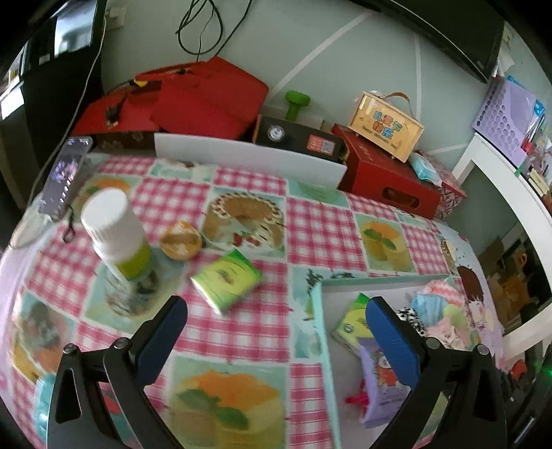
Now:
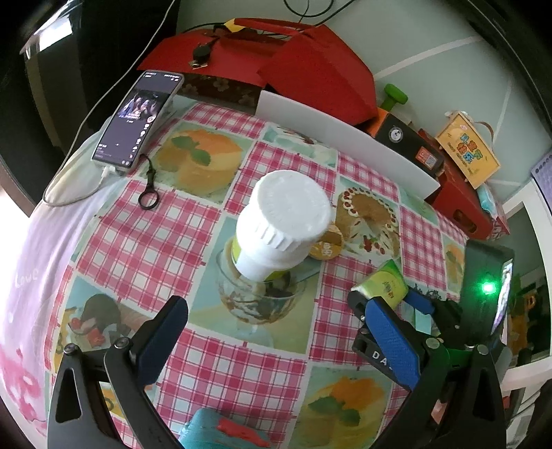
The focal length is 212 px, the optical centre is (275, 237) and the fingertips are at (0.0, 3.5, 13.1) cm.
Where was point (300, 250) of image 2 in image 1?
[114, 239]
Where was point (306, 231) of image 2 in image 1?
[103, 221]
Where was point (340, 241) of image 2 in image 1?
[195, 240]
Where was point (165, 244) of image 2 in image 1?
[76, 264]
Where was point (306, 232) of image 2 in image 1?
[103, 221]
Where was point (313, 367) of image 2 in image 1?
[176, 357]
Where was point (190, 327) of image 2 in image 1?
[86, 320]
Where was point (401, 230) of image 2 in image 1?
[287, 220]
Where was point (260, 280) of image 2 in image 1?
[126, 280]
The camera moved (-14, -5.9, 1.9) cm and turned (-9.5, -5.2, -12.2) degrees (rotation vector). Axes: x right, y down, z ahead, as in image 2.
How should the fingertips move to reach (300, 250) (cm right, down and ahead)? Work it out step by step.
Match in image 1: (114, 239)
Lens distortion: too large to triangulate
Estimated depth ~ 13.2 cm
Right of the camera = (x - centre x) * depth / focal length = (300 - 275) * 13.2 / 212 = 1.6 cm
Down from the camera = (y - centre y) * depth / focal length = (250 - 237) * 13.2 / 212 = 0.8 cm
Offset = (right, down, depth) - fingertips = (1.6, 0.8, 13.2) - (0.0, 3.5, 13.1) = (1.6, -2.7, 0.1) cm
Between the fingers? no
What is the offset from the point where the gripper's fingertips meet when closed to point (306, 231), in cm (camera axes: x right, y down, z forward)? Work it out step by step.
Match in image 1: (103, 221)
Lens distortion: too large to triangulate
Estimated depth ~ 11.8 cm
Right of the camera = (x - centre x) * depth / focal length = (306 - 275) * 11.8 / 212 = 1.7 cm
Down from the camera = (y - centre y) * depth / focal length = (231 - 237) * 11.8 / 212 = -0.3 cm
Offset = (right, down, depth) - fingertips = (1.7, -0.3, 11.8) - (0.0, 3.5, 13.1) = (1.7, -3.8, -1.3) cm
Between the fingers? no
